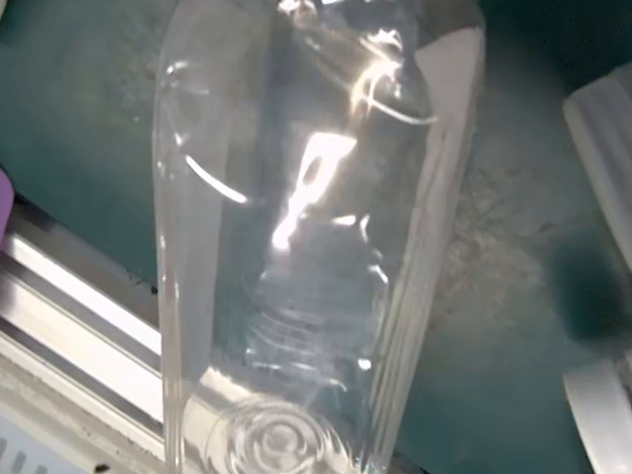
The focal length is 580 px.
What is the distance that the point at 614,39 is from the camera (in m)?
0.143

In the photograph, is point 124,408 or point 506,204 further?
point 124,408

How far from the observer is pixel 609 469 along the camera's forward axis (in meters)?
0.148

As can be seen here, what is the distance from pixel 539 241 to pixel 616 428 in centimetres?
5.0

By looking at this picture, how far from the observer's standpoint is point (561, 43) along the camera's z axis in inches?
5.73

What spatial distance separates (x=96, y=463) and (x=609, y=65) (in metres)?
0.239

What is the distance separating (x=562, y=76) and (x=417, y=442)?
0.129 meters

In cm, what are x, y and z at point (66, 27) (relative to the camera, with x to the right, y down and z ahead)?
(-7.8, -6.1, 17.1)

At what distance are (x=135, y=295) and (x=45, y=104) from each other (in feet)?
0.233

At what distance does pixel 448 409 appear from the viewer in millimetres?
205

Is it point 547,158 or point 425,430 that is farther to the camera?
point 425,430

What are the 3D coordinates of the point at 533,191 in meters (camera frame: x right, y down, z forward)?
(0.061, -0.013, 0.164)

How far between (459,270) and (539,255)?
0.023 meters

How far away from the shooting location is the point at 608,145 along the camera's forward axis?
119 mm

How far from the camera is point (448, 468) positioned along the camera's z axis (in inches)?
8.53

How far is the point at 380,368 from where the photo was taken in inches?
5.27

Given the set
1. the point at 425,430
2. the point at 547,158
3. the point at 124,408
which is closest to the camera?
the point at 547,158

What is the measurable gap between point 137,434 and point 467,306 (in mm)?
145

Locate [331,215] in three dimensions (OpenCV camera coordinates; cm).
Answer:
(0.3, -0.5, 11.5)

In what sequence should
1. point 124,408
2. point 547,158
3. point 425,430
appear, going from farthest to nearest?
point 124,408, point 425,430, point 547,158

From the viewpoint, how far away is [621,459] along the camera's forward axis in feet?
0.477

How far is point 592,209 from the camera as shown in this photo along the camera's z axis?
0.534 ft
